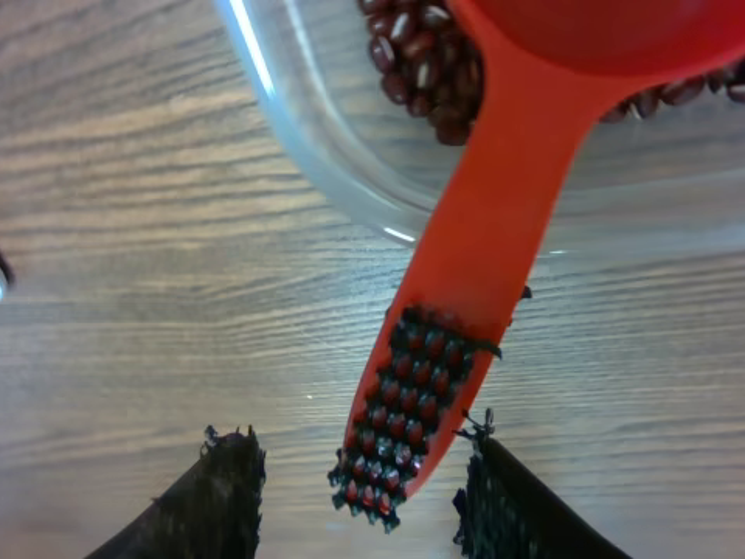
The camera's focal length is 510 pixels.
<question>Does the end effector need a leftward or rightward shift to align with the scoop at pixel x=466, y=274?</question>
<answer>Right</answer>
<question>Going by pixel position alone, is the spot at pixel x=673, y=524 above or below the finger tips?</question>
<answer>Below</answer>
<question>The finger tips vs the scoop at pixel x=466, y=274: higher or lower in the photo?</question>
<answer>Lower</answer>
